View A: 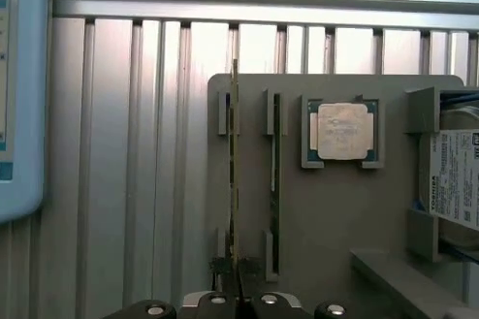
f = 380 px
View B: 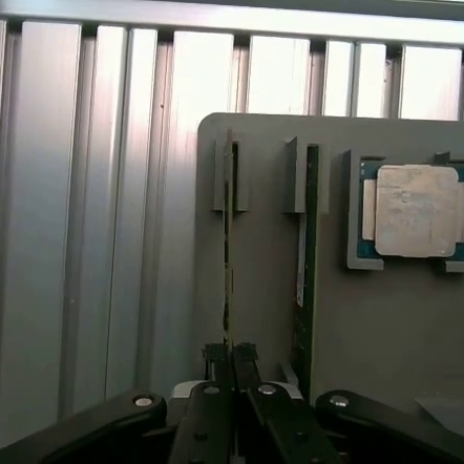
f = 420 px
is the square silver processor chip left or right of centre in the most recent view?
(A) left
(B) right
B

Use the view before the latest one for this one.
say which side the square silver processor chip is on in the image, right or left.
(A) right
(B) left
A

